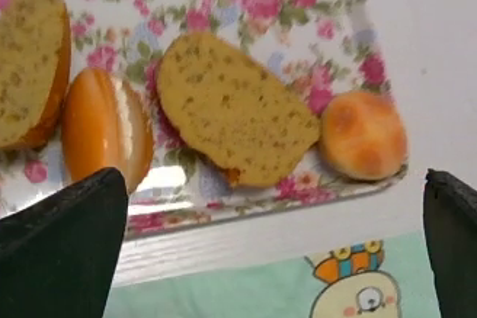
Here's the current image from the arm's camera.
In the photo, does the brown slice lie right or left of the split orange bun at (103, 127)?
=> left
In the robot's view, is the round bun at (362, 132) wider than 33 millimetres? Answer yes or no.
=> yes
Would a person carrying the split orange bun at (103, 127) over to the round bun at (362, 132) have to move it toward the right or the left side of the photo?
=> right
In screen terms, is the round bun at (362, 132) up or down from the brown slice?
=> down
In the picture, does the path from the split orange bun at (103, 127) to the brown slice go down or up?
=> up
